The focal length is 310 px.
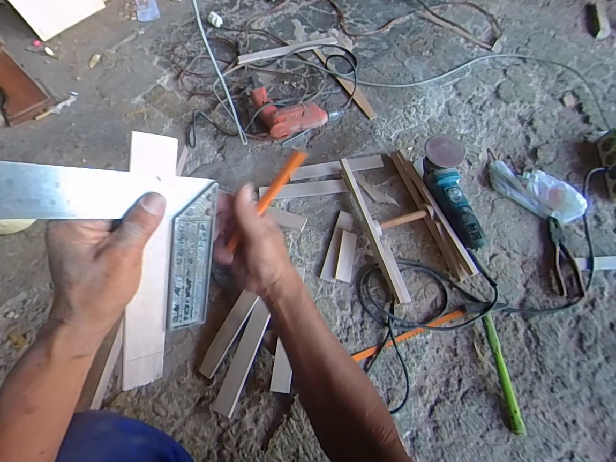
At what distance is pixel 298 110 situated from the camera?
85.4 cm

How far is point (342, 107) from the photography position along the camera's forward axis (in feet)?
3.03

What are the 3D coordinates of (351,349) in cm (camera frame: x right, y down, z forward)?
(9.0, 24.3, 64.1)

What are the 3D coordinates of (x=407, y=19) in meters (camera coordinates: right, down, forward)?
(0.349, -0.739, 1.093)

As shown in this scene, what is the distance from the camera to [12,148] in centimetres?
90.0

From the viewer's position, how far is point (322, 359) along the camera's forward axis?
357mm

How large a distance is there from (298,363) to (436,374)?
405mm

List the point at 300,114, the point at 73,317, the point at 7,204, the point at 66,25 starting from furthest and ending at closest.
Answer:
the point at 66,25 → the point at 300,114 → the point at 73,317 → the point at 7,204

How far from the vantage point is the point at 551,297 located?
0.70m

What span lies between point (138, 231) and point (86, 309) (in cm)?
7.0

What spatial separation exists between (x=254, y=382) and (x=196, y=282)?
380 mm

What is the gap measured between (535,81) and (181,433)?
1.29 m

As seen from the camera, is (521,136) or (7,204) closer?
(7,204)

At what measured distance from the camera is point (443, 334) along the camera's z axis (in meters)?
0.66

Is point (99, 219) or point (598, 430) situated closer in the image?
point (99, 219)

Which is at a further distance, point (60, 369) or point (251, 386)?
point (251, 386)

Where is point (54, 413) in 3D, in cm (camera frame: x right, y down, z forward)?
(-19.8, 14.3, 24.4)

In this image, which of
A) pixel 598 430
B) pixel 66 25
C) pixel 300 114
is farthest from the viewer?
pixel 66 25

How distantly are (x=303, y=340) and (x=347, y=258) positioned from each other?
14.64 inches

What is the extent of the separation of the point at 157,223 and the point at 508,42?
124.6 centimetres

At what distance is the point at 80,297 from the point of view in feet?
0.79

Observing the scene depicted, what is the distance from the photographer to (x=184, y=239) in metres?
0.31

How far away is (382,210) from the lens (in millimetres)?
783
